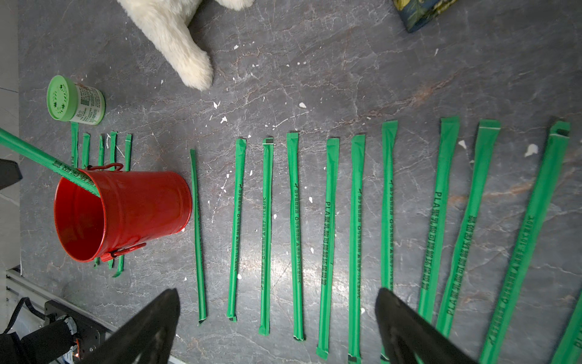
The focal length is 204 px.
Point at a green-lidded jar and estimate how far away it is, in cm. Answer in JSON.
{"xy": [75, 99], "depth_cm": 32.9}
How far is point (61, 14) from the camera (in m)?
0.412
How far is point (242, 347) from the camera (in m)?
0.281
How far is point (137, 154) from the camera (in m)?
0.345
